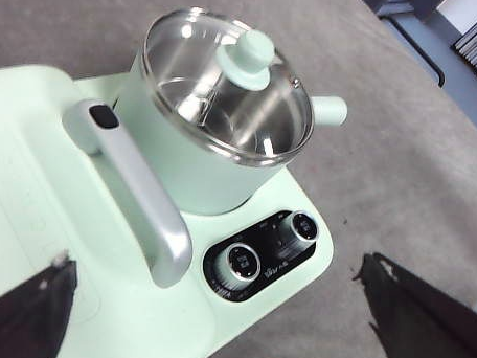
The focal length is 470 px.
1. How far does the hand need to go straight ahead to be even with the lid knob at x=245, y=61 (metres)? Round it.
0.26
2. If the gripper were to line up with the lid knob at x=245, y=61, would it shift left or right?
right
